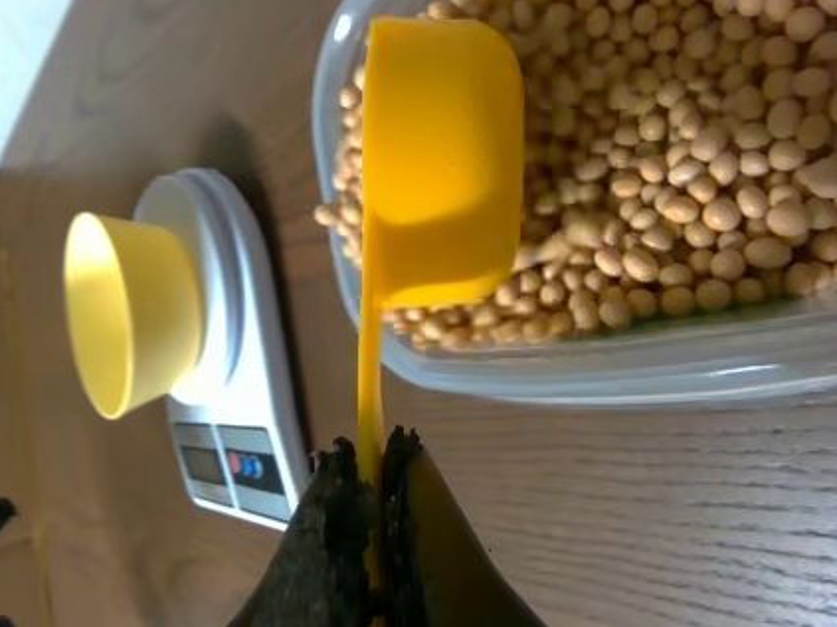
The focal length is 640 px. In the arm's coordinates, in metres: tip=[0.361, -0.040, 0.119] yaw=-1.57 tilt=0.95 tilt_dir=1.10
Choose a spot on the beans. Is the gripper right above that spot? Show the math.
Beans: at (721, 117)
Where the gripper would land: (734, 383)
Offset right in the image ≈ 0.013 m, after correcting for the viewing angle (in raw pixels, the point is left of the landing spot)
Offset up in the image ≈ 0.067 m
Image right, in the arm's axes = (cos(yaw), sin(yaw)) = (cos(-1.57), sin(-1.57)) = (0.001, -1.000)
Image up, in the arm's axes = (-sin(yaw), cos(yaw)) = (1.000, 0.001)
Move = offset right · image right + offset up · image up = 0.013 · (0.001, -1.000) + 0.067 · (1.000, 0.001) = (0.067, -0.013) m
New position = tip + move = (0.361, -0.040) + (0.067, -0.013) = (0.428, -0.053) m
Distance to move = √(0.067² + (-0.013)²) = 0.068 m
Lined up (within 0.02 m)? 0.068 ≥ 0.02, so no
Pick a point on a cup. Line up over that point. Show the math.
Cup: at (161, 315)
Where the gripper would land: (734, 383)
Offset right in the image ≈ -0.253 m
Offset up in the image ≈ 0.000 m
Image right, in the arm's axes = (cos(yaw), sin(yaw)) = (cos(-1.57), sin(-1.57)) = (0.001, -1.000)
Image up, in the arm's axes = (-sin(yaw), cos(yaw)) = (1.000, 0.001)
Move = offset right · image right + offset up · image up = -0.253 · (0.001, -1.000) + 0.000 · (1.000, 0.001) = (0.000, 0.253) m
New position = tip + move = (0.361, -0.040) + (0.000, 0.253) = (0.361, 0.213) m
Distance to move = √(0.000² + 0.253²) = 0.253 m
Lined up already (within 0.02 m)? 0.253 ≥ 0.02, so no
